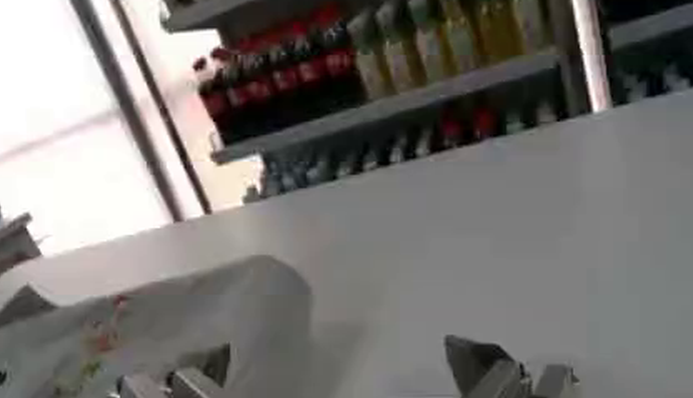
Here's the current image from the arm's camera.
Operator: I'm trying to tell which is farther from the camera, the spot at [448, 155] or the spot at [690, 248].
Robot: spot at [448, 155]
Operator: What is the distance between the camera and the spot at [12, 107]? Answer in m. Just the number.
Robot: 2.42
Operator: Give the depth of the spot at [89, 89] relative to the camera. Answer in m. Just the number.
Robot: 2.29
